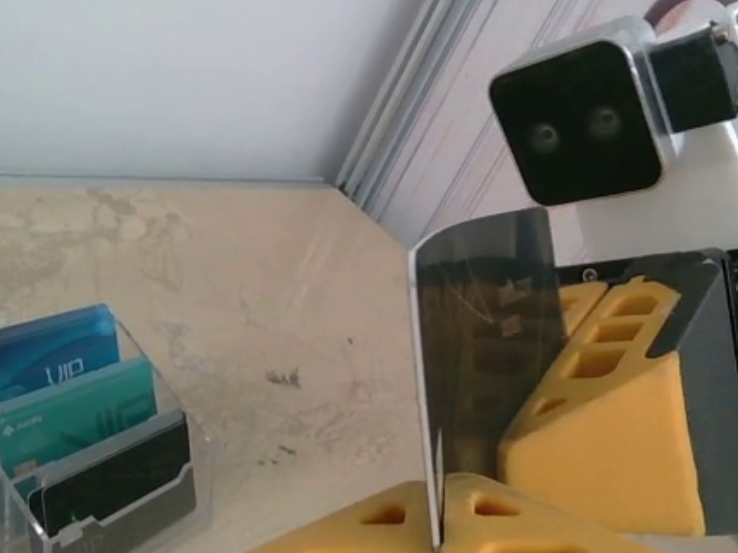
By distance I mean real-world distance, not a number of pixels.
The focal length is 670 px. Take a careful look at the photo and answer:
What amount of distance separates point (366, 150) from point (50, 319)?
2.054 feet

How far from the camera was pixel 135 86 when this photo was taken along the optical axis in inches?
28.36

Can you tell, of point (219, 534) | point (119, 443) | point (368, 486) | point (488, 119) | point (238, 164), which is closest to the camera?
point (119, 443)

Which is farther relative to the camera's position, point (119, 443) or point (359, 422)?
point (359, 422)

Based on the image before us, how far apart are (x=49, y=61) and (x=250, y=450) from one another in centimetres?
42.3

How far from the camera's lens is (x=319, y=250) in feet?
2.429

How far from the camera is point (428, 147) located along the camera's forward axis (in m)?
0.894

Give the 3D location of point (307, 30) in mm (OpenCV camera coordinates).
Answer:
(-73, -299, 818)

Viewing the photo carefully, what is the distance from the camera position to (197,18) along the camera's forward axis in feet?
2.333

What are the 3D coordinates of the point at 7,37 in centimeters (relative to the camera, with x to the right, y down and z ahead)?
(-31.2, -20.8, 60.5)

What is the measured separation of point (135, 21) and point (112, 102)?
89 millimetres

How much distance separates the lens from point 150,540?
37.3cm

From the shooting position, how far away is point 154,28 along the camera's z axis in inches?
27.06

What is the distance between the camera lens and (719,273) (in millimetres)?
145

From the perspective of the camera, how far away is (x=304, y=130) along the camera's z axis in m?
0.935

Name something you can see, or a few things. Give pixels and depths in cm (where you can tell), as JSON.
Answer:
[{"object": "teal card", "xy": [75, 417], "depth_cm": 35.8}, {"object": "blue card", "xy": [33, 366], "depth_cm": 36.0}, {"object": "dark credit card", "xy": [481, 345], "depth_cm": 11.5}, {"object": "clear card holder", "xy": [68, 536]}]

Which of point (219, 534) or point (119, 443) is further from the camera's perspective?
point (219, 534)

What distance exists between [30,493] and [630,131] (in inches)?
11.74
